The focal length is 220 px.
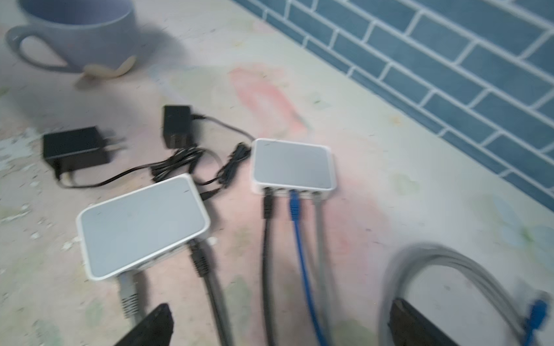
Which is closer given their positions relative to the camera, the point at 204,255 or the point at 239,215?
the point at 204,255

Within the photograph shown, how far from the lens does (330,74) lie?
46.1 centimetres

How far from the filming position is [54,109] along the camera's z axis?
0.293m

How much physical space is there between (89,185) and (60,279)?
0.306ft

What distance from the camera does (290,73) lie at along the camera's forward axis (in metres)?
0.437

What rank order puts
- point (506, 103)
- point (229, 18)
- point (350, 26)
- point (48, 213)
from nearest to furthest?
point (48, 213) < point (506, 103) < point (350, 26) < point (229, 18)

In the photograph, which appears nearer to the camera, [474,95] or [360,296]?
[360,296]

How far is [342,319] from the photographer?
0.217m

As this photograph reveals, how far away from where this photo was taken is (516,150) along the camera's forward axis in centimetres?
37.4

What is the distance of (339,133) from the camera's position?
369 mm

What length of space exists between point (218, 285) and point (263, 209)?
0.285 feet

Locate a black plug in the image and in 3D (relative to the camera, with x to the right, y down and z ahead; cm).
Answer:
(199, 257), at (-7.6, 7.8, 21.4)

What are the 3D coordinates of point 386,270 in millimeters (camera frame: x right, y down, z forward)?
(129, 108, 254)

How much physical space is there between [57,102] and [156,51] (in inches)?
6.62

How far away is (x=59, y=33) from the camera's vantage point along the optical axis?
26.3 cm

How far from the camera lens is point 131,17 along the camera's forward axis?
0.303 meters

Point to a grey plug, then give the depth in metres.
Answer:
(128, 291), 0.180 metres

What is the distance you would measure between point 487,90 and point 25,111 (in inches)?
26.01

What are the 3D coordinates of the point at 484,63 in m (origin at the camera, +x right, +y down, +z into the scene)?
(0.321, -0.159, 0.349)
